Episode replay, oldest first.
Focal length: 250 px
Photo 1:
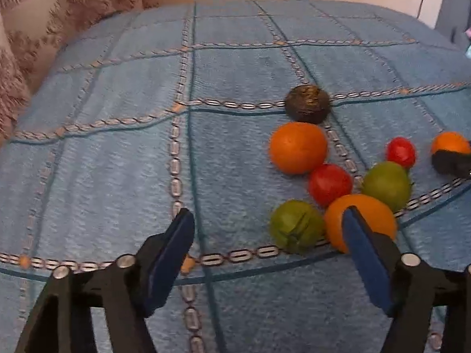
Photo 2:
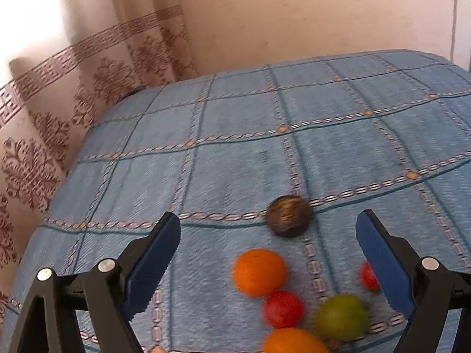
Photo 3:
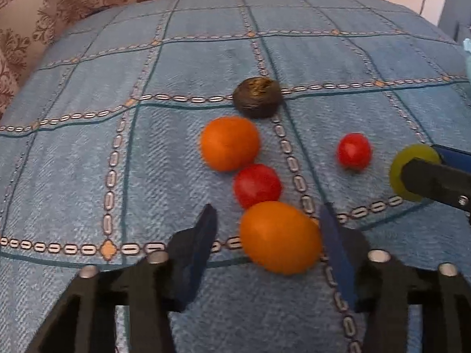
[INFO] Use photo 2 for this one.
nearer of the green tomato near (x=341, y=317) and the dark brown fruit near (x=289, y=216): the green tomato
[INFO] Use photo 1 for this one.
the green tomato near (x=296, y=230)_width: 3.0 centimetres
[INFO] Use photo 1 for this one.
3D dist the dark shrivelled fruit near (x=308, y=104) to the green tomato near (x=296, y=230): 11.3 centimetres
